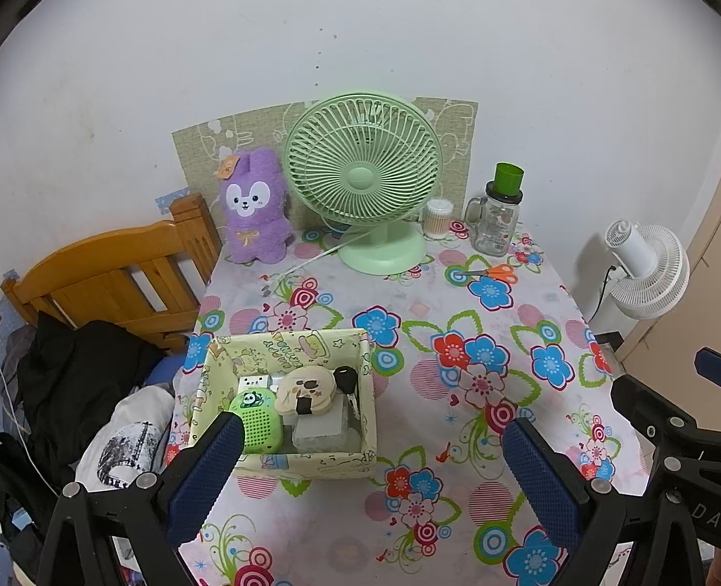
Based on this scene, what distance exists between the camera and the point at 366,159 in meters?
0.37

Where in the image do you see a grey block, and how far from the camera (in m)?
(318, 431), 0.296 m

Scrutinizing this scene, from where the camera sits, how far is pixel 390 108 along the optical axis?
32.8 cm

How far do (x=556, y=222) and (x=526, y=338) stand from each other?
1.488 ft

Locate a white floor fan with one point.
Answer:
(644, 269)

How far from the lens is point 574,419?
1.125ft

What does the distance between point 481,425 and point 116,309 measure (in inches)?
38.55

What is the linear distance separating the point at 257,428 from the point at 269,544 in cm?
14.6

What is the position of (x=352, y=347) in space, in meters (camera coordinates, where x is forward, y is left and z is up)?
(0.371, 0.010, -0.065)

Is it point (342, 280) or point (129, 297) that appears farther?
point (129, 297)

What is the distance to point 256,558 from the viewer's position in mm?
247

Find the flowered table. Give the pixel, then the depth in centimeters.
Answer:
(419, 530), 27.1 centimeters

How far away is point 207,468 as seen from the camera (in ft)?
0.25

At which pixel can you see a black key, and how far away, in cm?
[347, 379], 37.5 cm

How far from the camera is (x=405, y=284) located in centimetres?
54.4

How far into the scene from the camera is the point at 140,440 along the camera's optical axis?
0.46m

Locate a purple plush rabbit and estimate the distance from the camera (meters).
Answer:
(255, 208), 0.535 meters

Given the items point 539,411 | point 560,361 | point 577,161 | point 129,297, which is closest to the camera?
point 539,411

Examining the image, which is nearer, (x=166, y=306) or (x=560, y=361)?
(x=560, y=361)

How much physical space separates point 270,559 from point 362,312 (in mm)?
388

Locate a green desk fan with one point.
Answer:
(368, 185)

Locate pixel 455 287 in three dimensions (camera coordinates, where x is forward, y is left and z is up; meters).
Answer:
(0.533, -0.167, 0.011)

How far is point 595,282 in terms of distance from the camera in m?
0.88
